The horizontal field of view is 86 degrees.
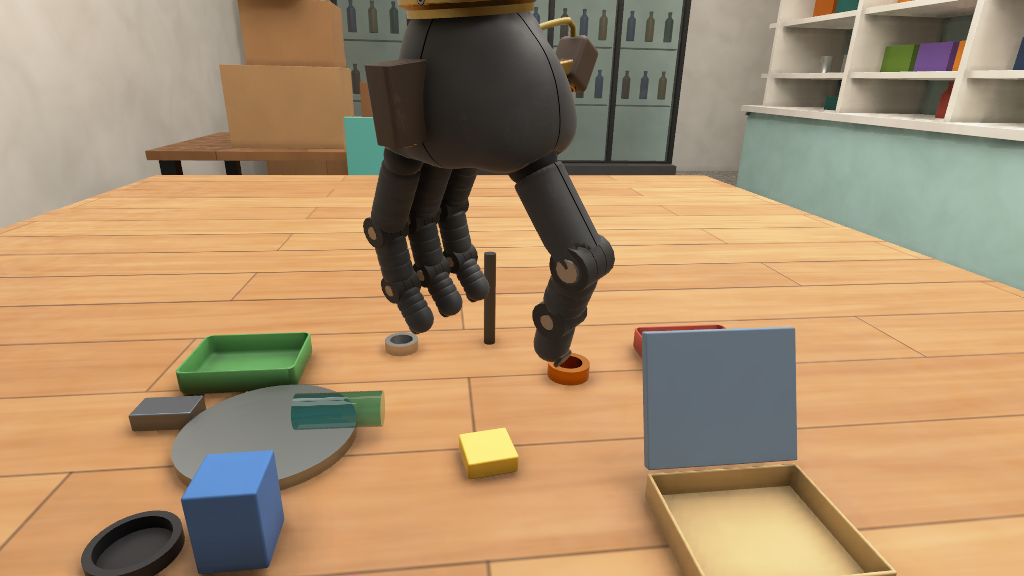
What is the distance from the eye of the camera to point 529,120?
0.22m

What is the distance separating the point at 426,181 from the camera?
11.25 inches

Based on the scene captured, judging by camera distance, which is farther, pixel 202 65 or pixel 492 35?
pixel 202 65

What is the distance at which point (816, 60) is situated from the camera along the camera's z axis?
18.672 ft

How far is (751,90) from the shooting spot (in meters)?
7.24

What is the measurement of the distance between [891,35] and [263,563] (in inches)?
227.07

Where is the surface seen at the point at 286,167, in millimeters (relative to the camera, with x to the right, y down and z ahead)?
(-2061, -1101, 5057)

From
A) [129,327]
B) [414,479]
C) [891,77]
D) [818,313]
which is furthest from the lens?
[891,77]

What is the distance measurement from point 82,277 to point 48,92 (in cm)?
269.8

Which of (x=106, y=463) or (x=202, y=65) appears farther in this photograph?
(x=202, y=65)

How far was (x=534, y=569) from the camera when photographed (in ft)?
1.37

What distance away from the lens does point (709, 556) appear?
1.404 ft

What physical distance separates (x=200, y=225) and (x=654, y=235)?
109.7 cm

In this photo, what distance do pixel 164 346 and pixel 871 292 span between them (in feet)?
3.75

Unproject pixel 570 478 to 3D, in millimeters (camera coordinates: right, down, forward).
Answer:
(54, 177, 513)

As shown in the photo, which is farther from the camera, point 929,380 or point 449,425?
point 929,380

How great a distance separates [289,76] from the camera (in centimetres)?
304.5

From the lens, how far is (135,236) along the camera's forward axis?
4.051ft

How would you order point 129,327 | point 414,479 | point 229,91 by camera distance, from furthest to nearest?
point 229,91
point 129,327
point 414,479

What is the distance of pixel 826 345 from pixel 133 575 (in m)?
0.83

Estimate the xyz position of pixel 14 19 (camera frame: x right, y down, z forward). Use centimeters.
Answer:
(-238.7, -128.8, 265.5)

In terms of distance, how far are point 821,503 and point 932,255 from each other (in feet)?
14.00

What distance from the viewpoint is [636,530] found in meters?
0.46
